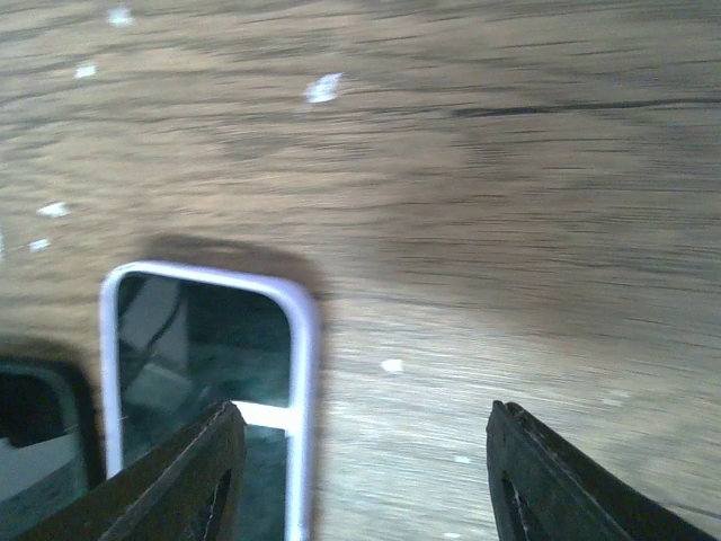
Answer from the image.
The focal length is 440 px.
How much distance separates the camera from the point at (628,286), in millimetres? Answer: 112 millimetres.
Estimate the camera's range to the point at (212,272). (Unit: millimetres) Answer: 137 millimetres.
how much further is the point at (362,484) than the point at (598,115) from the cam
(Unit: millimetres) Answer: 39 millimetres.
Could you estimate how far the point at (202,144) is from the camera, in millimetres? Answer: 143 millimetres.
